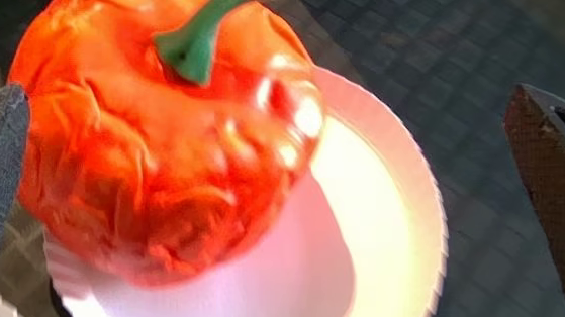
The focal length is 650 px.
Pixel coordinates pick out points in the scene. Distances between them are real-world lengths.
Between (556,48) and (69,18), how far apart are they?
176 millimetres

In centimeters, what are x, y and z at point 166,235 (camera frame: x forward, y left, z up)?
(13.9, 2.6, -1.7)

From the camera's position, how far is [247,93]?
14.6 cm

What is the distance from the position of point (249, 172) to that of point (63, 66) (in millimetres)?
48

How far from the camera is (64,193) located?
0.139 meters

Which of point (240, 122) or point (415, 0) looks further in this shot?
point (415, 0)

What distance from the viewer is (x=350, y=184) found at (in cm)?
19.8

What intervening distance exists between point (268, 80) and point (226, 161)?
2.3 cm

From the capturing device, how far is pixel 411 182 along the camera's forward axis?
0.197 metres

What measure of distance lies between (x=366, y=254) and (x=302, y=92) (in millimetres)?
58

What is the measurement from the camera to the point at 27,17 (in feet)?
0.722

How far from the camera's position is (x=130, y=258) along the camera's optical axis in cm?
14.5

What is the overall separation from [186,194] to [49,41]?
49 millimetres

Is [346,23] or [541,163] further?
[346,23]

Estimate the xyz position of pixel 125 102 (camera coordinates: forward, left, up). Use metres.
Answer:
(0.137, 0.034, 0.012)

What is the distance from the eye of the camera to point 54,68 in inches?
5.51

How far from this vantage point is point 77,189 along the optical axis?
13.7 cm

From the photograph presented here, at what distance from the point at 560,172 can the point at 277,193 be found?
0.200 ft

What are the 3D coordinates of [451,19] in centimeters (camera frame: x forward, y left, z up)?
(24.0, -6.0, 5.1)

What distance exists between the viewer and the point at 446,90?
224 mm
